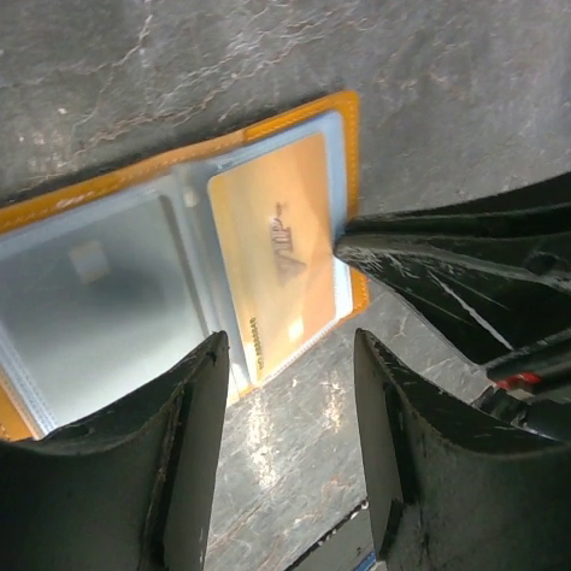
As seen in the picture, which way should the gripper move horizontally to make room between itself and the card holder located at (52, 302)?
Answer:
Right.
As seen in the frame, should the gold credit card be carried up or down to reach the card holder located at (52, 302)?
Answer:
Down.
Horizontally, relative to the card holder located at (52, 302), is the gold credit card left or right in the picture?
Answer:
Right.
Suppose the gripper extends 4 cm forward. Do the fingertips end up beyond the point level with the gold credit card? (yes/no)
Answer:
No.
